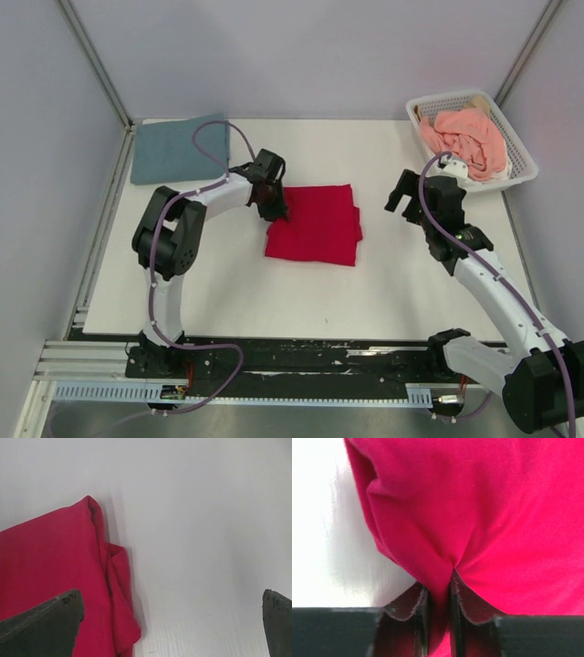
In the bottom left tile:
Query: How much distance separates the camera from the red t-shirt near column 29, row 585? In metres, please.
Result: 0.38
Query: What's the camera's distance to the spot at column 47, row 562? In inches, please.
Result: 15
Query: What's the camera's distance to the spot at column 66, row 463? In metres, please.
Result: 0.41
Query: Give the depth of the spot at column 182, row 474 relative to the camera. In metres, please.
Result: 0.34
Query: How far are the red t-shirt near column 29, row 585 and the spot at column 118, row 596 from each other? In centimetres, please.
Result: 12
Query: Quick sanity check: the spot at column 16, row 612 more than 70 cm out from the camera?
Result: No
